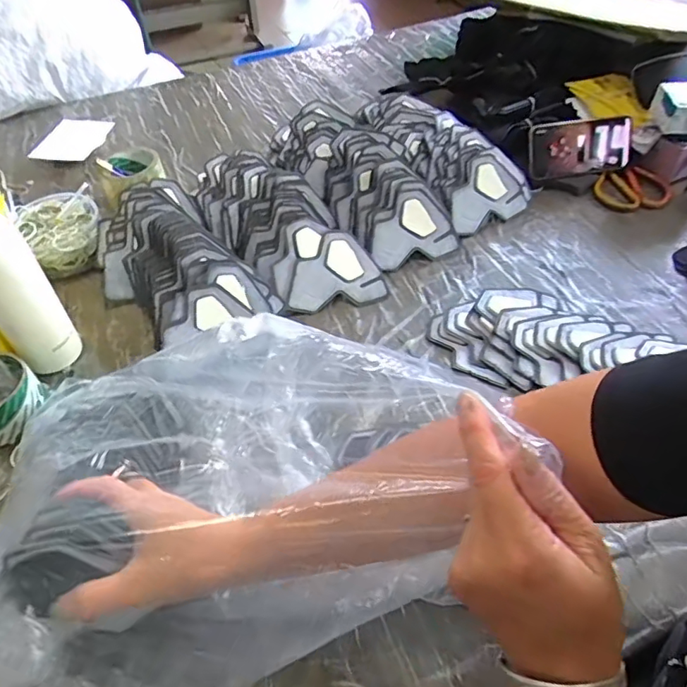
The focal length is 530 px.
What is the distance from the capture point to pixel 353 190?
742 millimetres

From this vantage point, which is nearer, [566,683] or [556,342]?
[566,683]

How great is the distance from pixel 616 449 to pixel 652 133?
0.702 m

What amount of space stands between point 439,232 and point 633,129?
1.231ft

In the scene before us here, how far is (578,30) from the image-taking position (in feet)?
2.962

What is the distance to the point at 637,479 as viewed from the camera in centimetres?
30.2

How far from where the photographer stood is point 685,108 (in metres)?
0.765

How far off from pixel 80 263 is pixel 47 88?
1.625 feet

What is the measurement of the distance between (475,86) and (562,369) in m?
0.585

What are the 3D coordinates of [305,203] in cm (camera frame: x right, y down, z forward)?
(-5.1, -18.5, 69.6)

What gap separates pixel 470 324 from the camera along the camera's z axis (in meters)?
0.631

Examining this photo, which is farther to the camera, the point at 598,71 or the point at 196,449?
the point at 598,71

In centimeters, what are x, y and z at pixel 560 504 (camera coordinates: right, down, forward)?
(10.3, 7.6, 24.9)

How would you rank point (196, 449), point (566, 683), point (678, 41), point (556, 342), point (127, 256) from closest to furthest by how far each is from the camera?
point (566, 683) < point (196, 449) < point (556, 342) < point (127, 256) < point (678, 41)

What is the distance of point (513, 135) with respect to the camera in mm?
861

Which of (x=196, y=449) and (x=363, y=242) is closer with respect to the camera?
(x=196, y=449)

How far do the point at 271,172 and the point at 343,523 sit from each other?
21.33 inches

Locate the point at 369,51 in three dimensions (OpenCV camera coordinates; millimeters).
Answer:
(55, -625, 1124)

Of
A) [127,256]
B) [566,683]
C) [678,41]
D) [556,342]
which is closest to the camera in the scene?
[566,683]

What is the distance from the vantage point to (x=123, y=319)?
0.674 meters

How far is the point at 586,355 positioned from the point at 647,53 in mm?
631

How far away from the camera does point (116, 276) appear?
2.235 ft

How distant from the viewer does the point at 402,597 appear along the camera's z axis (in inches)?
12.80
